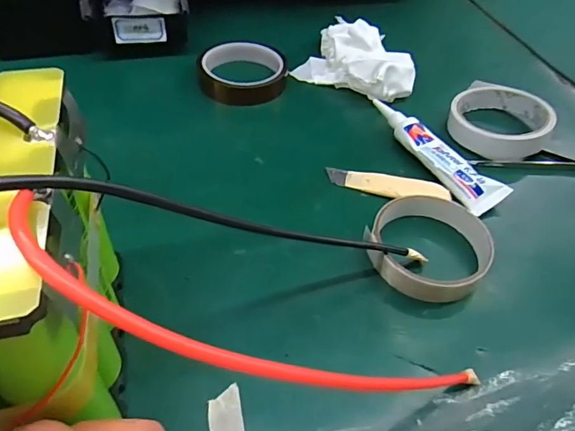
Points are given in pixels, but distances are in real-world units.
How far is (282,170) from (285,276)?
0.108 meters

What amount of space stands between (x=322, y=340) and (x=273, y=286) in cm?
5.0

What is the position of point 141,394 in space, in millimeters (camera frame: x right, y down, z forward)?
(-82, 101, 261)

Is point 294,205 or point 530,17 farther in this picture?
point 530,17

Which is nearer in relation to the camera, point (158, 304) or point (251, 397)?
point (251, 397)

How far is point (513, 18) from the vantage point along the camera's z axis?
619 millimetres

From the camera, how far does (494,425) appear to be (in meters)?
0.247

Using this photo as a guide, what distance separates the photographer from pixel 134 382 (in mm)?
265

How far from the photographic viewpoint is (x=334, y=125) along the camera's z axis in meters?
0.452

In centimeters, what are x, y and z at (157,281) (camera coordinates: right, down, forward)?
(-8.7, 4.4, 30.9)

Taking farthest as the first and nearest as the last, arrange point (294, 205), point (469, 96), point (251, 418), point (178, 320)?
point (469, 96) > point (294, 205) > point (178, 320) > point (251, 418)

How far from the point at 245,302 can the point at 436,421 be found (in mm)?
133

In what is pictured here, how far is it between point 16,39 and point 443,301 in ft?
1.632

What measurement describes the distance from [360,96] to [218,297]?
0.889 feet

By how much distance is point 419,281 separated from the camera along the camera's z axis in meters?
0.299

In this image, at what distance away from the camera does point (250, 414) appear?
0.257 meters

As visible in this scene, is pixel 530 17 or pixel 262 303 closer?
pixel 262 303

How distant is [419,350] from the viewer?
0.944ft

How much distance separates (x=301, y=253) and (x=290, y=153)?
0.377 feet

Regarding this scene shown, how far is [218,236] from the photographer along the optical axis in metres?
0.341

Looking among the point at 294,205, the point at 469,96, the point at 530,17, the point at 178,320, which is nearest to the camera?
the point at 178,320

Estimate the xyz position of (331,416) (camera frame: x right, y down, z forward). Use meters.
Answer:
(0.024, 0.110, 0.254)

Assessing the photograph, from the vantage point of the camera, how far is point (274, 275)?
0.321 metres
